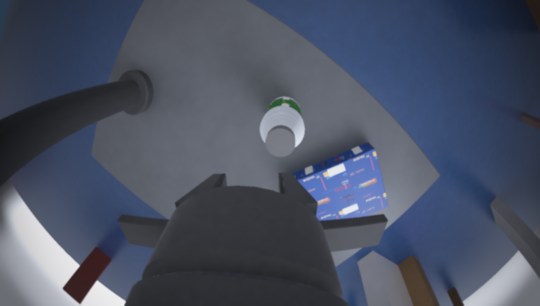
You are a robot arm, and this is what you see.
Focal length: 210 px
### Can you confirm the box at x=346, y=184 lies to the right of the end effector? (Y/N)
Y

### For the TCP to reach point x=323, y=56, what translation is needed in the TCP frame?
101mm to the right, 91mm up, 221mm forward

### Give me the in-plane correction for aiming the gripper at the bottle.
24mm to the right, 7mm up

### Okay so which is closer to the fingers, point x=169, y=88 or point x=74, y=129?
Point x=74, y=129

